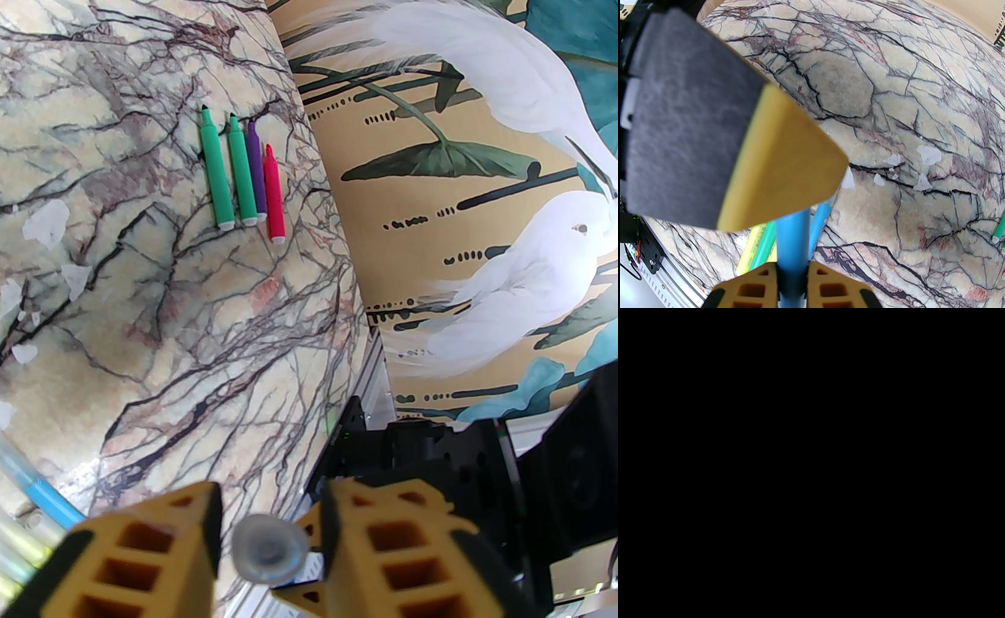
1. How distant is the blue pen at (x=792, y=234) from the gripper fingertips? Give it in inches. Digits only.
0.9
